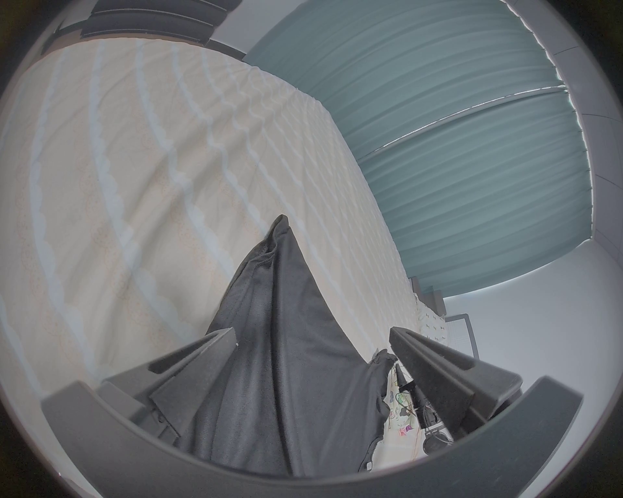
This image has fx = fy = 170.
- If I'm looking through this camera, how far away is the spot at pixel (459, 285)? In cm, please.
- approx. 140.1 cm
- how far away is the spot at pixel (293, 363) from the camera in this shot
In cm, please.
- approx. 19.1 cm
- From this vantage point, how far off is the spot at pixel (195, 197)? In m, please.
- approx. 0.158 m
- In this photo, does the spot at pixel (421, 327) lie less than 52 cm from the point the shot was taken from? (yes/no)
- no
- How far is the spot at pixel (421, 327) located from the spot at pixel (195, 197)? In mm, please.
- approx. 1423 mm
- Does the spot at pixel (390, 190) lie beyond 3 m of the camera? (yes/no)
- no
